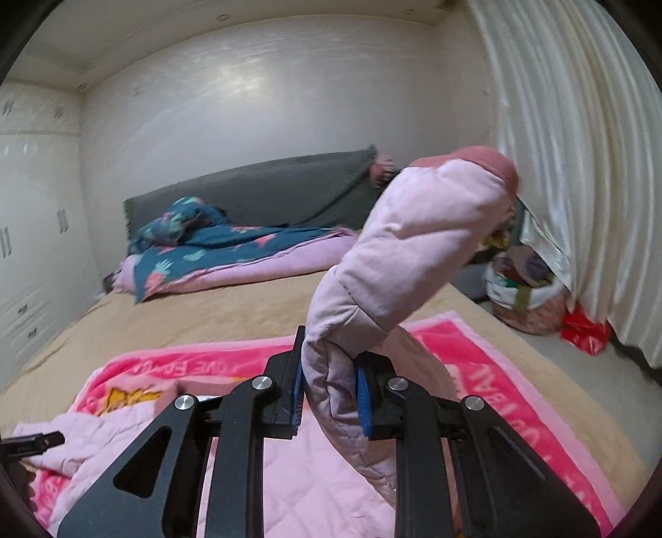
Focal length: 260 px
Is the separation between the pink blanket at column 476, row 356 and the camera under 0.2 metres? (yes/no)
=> No
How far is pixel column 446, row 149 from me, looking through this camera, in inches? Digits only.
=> 76.8
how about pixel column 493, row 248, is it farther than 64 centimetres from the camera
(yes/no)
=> Yes
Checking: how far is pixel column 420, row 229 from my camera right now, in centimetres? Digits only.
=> 7.6
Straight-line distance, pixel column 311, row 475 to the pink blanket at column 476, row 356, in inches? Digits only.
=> 15.0
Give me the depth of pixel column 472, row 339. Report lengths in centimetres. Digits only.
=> 49.2
